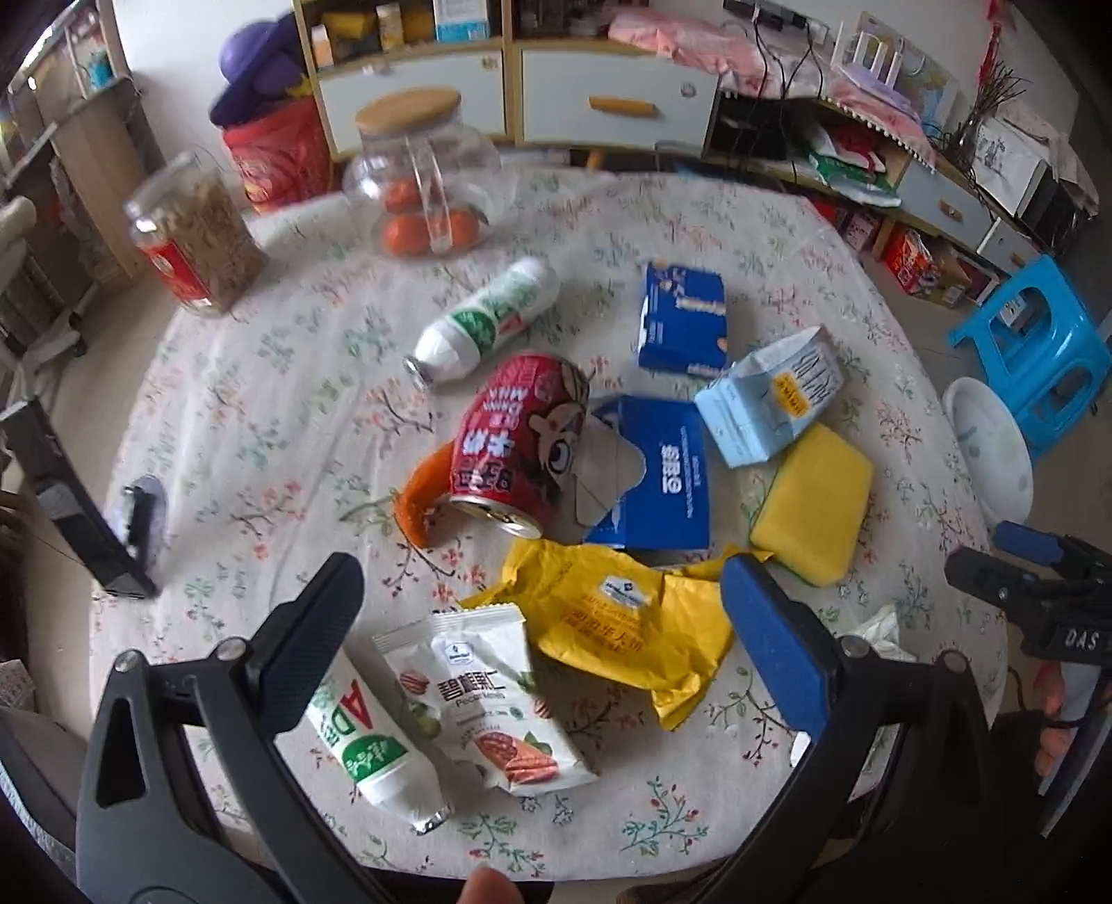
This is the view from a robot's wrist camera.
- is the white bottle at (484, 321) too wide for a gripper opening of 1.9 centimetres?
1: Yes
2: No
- 1
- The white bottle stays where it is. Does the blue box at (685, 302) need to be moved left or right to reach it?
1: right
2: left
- 2
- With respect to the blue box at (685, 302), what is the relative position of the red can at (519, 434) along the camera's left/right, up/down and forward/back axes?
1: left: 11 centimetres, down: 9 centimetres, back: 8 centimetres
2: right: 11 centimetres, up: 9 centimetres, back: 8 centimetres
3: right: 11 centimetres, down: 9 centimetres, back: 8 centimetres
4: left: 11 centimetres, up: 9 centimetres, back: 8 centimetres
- 1
